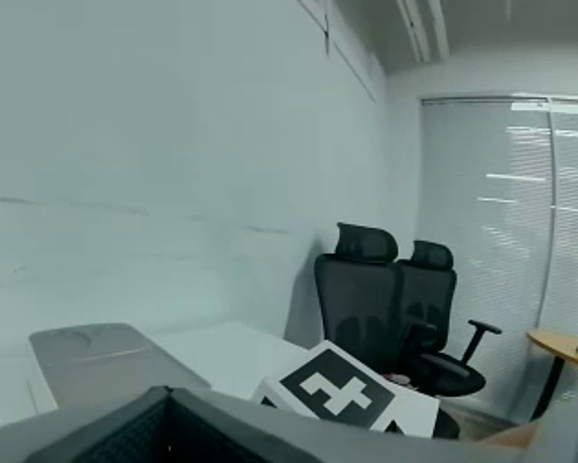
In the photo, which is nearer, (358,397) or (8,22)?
(358,397)

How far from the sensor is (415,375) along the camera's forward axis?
1.687 meters

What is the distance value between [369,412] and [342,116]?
168.3cm

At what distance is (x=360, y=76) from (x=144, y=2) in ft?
5.687

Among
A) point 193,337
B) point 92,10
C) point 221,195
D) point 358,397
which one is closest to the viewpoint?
point 358,397

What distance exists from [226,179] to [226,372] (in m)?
0.544

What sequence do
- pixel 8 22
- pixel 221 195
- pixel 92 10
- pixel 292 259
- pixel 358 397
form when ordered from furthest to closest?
pixel 292 259 → pixel 221 195 → pixel 92 10 → pixel 8 22 → pixel 358 397

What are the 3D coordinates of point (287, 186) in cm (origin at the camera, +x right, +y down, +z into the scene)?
(-0.4, -17.8, 113.9)

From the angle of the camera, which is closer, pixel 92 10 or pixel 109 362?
pixel 109 362

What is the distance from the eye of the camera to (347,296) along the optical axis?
1.320 metres

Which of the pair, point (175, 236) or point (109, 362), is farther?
point (175, 236)

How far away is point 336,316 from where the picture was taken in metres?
1.271

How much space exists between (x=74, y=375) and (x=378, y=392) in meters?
0.333

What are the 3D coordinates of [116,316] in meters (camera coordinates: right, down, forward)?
(-0.383, 0.199, 0.527)

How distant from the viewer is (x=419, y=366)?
1.689 meters

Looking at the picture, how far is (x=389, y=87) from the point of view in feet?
8.895

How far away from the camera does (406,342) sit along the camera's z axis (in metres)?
1.716

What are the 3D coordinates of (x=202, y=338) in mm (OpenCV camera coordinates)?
(-216, 290, 686)

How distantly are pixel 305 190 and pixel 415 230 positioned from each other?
1670 millimetres

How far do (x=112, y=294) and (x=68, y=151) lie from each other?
0.332 m

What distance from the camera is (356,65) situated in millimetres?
1909

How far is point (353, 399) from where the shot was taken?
149 millimetres

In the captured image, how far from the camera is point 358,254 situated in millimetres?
1432
